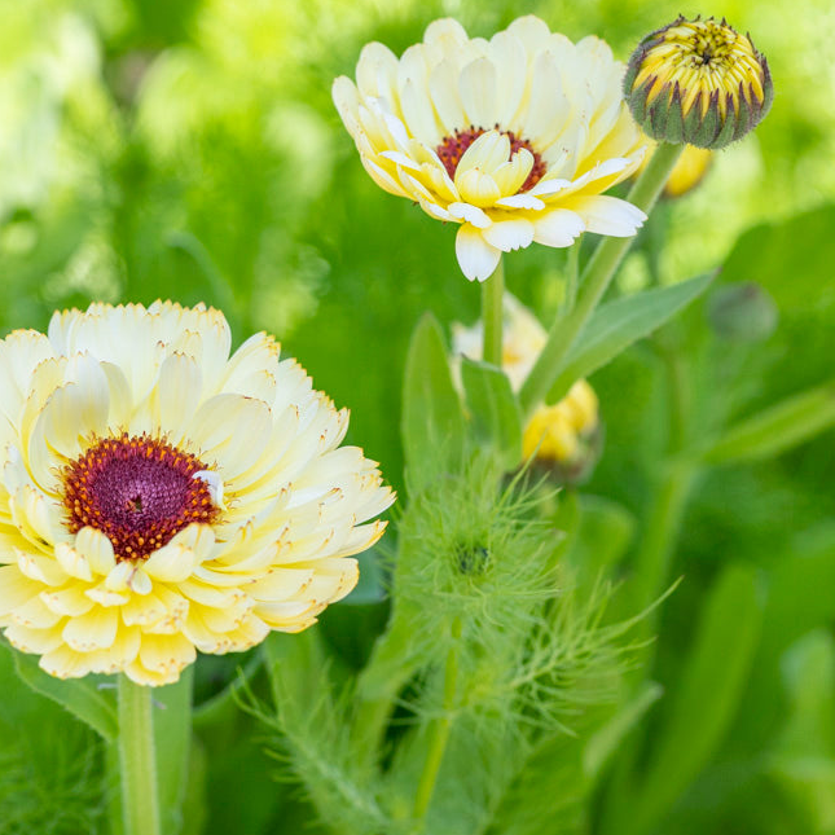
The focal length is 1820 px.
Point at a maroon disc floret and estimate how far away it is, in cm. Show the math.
Location: (136, 493)
Endpoints: (65, 487), (211, 499)
Size in pixels = √((211 - 65)² + (499 - 487)²) = 146 px
True size ≈ 2.0 cm
Distance from the camera = focal length × true size / size in pixels = 1820 × 2.0 / 146 = 24.9 cm
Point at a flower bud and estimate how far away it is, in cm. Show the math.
Location: (698, 83)
Endpoints: (625, 77), (773, 91)
Size in pixels = √((773 - 625)² + (91 - 77)²) = 149 px
True size ≈ 2.0 cm
Distance from the camera = focal length × true size / size in pixels = 1820 × 2.0 / 149 = 24.4 cm
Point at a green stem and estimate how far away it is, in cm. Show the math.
Location: (594, 284)
Endpoints: (524, 413), (672, 144)
Size in pixels = √((672 - 524)² + (413 - 144)²) = 307 px
True size ≈ 4.5 cm
Distance from the camera = focal length × true size / size in pixels = 1820 × 4.5 / 307 = 26.7 cm
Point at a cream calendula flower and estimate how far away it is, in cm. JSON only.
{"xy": [145, 489], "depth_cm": 24.3}
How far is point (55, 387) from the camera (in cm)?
23.7
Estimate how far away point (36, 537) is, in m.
0.228
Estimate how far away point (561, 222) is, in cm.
24.0
